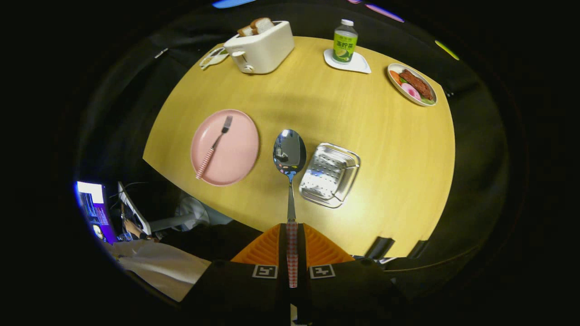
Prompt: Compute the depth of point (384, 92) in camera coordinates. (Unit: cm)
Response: 31 cm.

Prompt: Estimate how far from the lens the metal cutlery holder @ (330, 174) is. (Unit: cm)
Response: 31 cm.

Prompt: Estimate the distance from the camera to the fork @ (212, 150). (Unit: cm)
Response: 33 cm.

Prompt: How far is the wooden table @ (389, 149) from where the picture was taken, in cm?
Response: 30 cm.

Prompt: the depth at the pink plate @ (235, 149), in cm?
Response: 34 cm.

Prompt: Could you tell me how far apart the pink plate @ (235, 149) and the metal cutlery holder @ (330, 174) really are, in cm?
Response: 23 cm.

